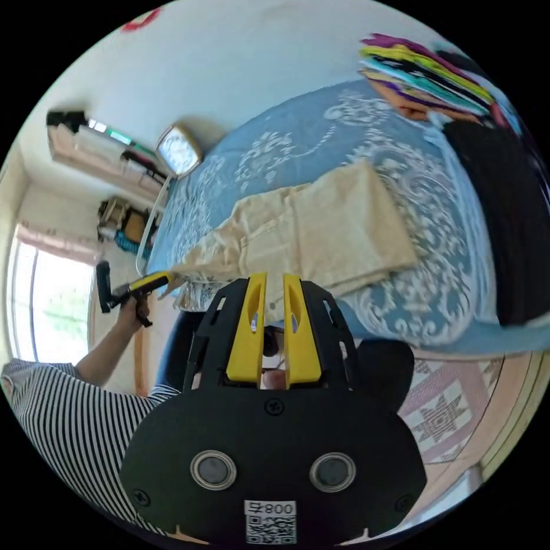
The surface at (353, 240) — depth? Give it in centimeters. -> The camera depth at the surface at (353, 240) is 26.4 centimeters.
The surface at (406, 215) — depth? Give it in centimeters. -> The camera depth at the surface at (406, 215) is 23.7 centimeters.
The surface at (335, 282) — depth? Give it in centimeters. -> The camera depth at the surface at (335, 282) is 26.7 centimeters.
The surface at (414, 232) — depth? Give it in centimeters. -> The camera depth at the surface at (414, 232) is 22.4 centimeters.
